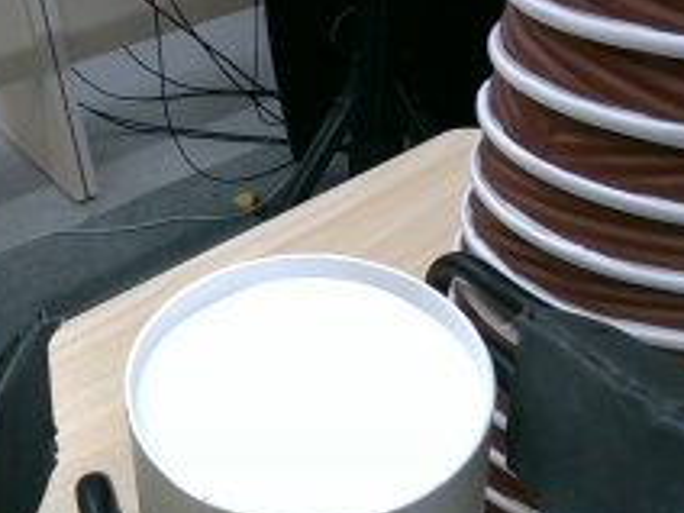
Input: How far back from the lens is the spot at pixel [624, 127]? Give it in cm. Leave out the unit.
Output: 13.4
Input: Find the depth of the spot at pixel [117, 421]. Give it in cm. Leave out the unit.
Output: 28.8
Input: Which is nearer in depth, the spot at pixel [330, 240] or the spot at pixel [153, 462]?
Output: spot at pixel [153, 462]
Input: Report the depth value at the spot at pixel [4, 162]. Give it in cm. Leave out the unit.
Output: 171.6
